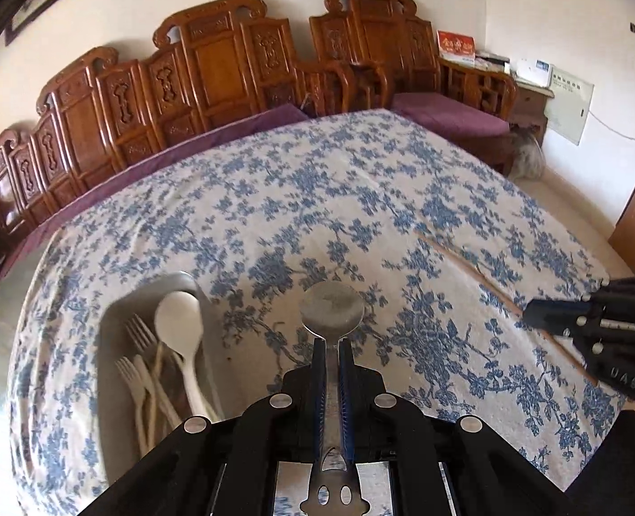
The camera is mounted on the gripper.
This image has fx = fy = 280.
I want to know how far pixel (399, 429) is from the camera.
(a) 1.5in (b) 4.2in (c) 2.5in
c
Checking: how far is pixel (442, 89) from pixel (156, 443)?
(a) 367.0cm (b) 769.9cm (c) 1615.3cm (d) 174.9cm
d
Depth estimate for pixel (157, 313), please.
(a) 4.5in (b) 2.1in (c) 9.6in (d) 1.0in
c
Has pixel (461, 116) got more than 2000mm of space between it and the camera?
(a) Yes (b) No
b
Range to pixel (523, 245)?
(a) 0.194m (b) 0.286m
b
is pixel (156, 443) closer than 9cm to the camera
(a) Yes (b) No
b
